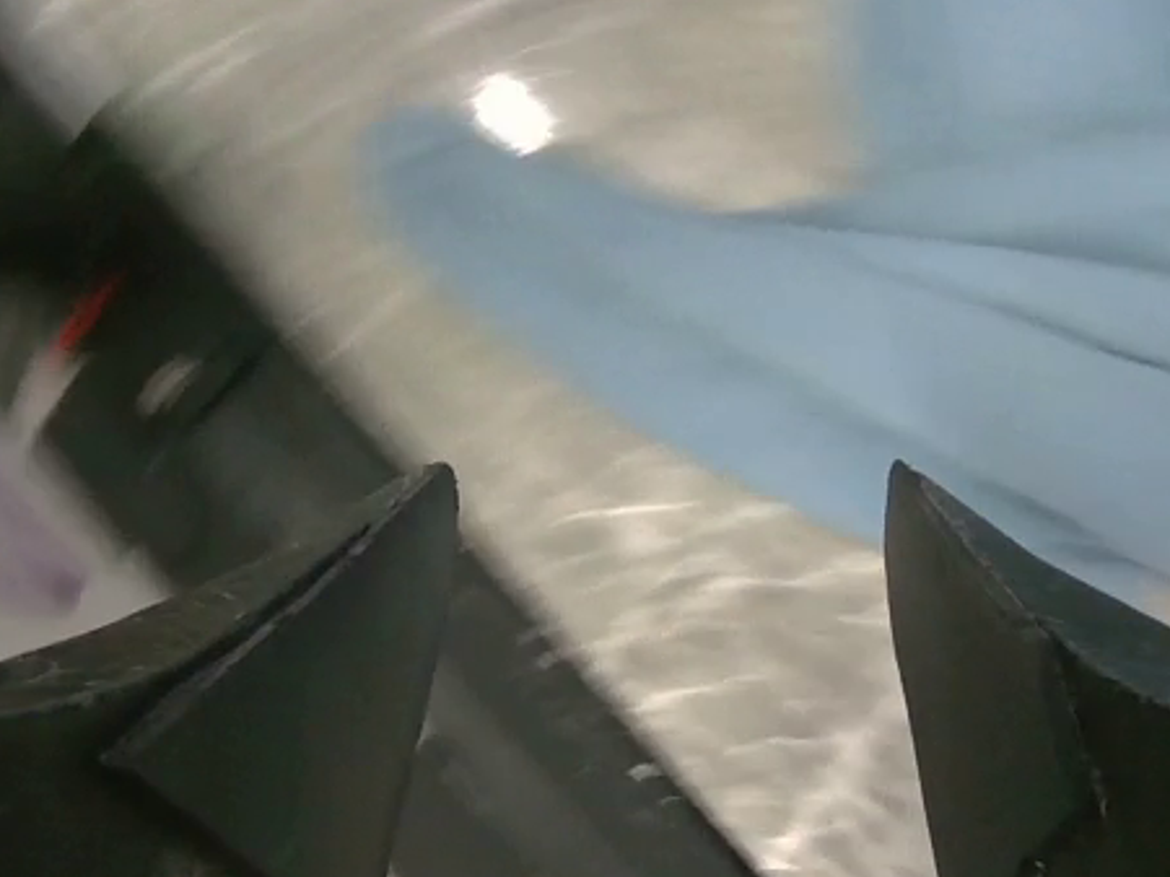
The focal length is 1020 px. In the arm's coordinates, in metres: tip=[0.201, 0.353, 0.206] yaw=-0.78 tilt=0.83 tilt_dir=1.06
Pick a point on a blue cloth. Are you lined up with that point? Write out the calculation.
Blue cloth: pixel (1158, 278)
Spot straight below the gripper: (854, 375)
Gap right in the image ≈ 0.086 m
Gap up in the image ≈ 0.032 m
Image right, in the arm's axes = (cos(yaw), sin(yaw)) = (cos(-0.78), sin(-0.78)) = (0.711, -0.703)
Image up, in the arm's axes = (-sin(yaw), cos(yaw)) = (0.703, 0.711)
Move = gap right · image right + gap up · image up = 0.086 · (0.711, -0.703) + 0.032 · (0.703, 0.711) = (0.084, -0.038) m
Target = tip + move = (0.201, 0.353) + (0.084, -0.038) = (0.285, 0.315) m
Distance to move = √(0.084² + (-0.038)²) = 0.092 m
Lined up (within 0.02 m)? 0.092 ≥ 0.02, so no
